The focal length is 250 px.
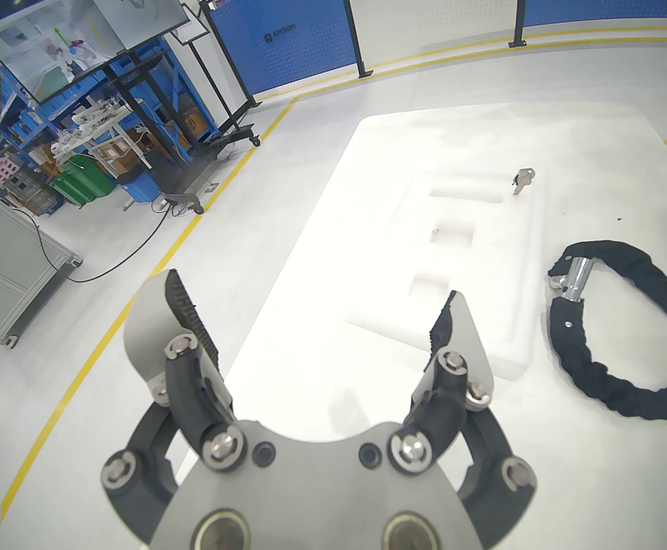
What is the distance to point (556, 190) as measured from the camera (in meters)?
0.36

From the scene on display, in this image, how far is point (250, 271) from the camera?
1.37 metres

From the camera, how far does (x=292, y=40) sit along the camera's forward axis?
2572mm

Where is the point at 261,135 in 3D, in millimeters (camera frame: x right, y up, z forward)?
(-586, 1487, 2535)

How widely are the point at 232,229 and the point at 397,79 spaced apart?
216.6 cm

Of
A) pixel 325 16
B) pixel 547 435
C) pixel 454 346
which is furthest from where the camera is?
pixel 325 16

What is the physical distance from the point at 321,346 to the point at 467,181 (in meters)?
0.33

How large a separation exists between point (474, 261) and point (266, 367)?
0.29 meters

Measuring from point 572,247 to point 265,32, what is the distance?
3626 mm

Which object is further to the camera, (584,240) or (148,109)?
(148,109)

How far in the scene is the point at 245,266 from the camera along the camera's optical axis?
4.619ft

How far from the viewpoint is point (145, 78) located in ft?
5.73

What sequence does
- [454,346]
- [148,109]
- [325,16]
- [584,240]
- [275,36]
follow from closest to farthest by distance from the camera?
[454,346] → [584,240] → [148,109] → [325,16] → [275,36]

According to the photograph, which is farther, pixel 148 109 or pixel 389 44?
pixel 389 44

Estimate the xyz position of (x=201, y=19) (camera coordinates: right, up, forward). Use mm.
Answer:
(-1323, 2944, 2574)

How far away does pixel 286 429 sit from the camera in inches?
10.92

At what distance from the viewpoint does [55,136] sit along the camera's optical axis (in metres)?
2.74

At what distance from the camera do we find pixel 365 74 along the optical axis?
257.8 cm

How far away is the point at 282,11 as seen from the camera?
2364 mm

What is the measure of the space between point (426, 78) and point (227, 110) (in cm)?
206.8

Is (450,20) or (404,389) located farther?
(450,20)

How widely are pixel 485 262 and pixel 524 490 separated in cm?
28.5

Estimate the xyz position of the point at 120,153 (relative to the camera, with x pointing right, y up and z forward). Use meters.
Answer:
(-1.896, 1.208, 2.268)
